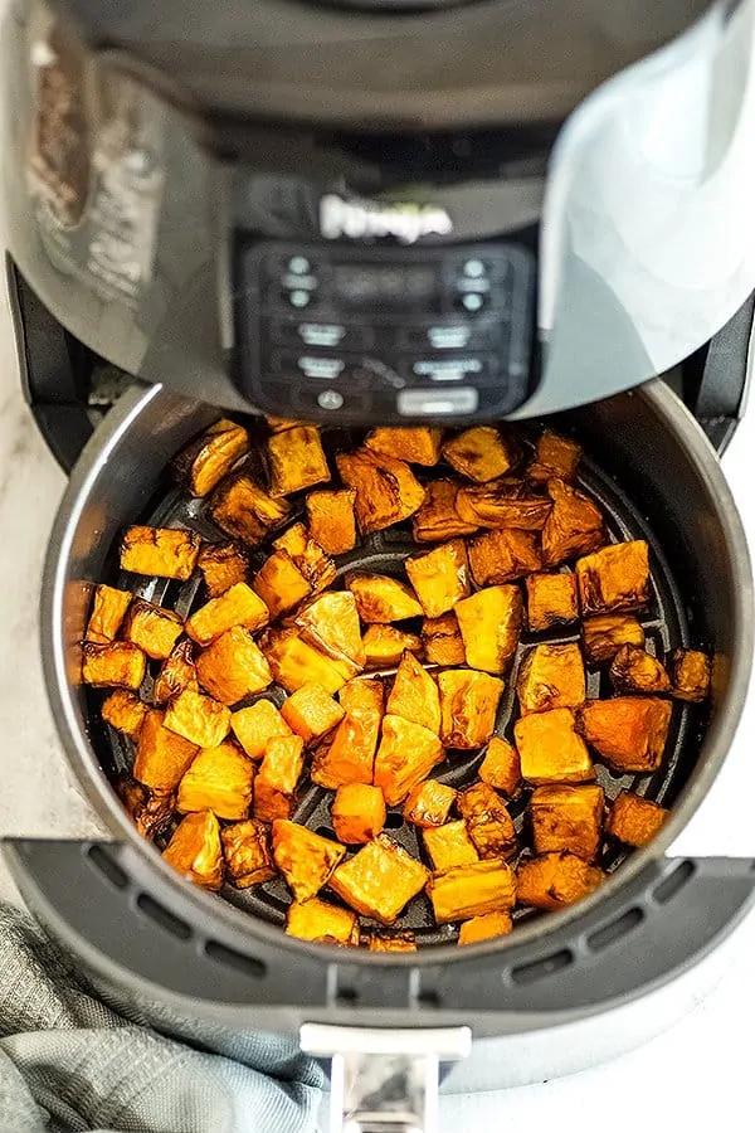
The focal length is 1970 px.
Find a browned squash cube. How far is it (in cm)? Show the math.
Pixel: (379, 880)
Edges: (334, 890), (425, 870)
Size in the image = √((425 - 334)² + (890 - 870)²) = 93 px
Actual size ≈ 3.2 cm
Distance = focal length · actual size / size in the image = 1970 · 3.2 / 93 = 67.8 cm
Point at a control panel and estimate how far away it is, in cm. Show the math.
Pixel: (384, 330)
Edges: (238, 330), (530, 332)
Size in the image = √((530 - 238)² + (332 - 330)²) = 292 px
Actual size ≈ 7.8 cm
Distance = focal length · actual size / size in the image = 1970 · 7.8 / 292 = 52.6 cm
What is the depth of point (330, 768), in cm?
70.4
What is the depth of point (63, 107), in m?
0.525
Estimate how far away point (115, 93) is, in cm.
51.1
